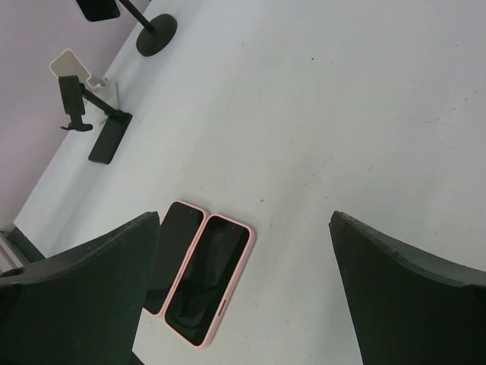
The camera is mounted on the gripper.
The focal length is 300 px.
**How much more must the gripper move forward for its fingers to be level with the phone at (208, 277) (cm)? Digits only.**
6.1

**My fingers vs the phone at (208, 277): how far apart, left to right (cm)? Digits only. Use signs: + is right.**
-4.6

